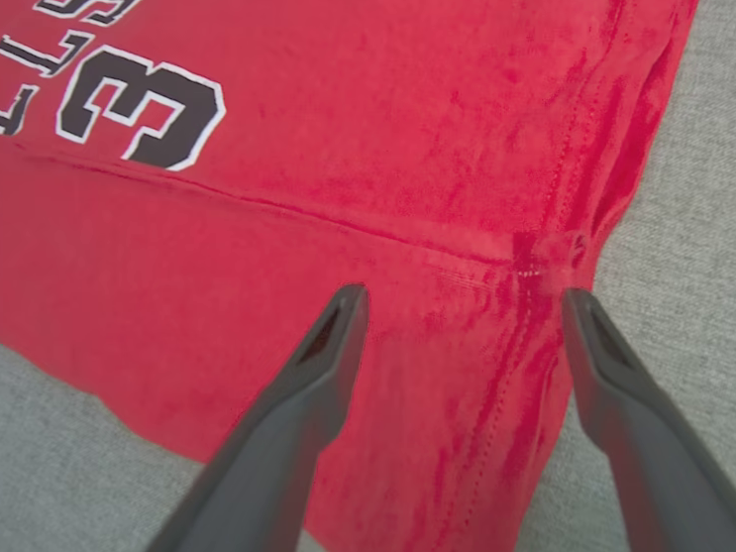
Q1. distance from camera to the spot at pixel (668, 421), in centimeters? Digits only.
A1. 6.7

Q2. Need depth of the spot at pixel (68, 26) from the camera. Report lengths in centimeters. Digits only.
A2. 24.6

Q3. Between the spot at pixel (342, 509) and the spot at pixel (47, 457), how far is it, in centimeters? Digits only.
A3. 11.6

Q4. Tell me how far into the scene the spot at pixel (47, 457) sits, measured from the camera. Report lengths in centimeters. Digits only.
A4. 18.6

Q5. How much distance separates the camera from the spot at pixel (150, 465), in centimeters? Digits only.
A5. 16.9

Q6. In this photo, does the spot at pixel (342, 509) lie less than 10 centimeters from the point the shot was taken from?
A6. no

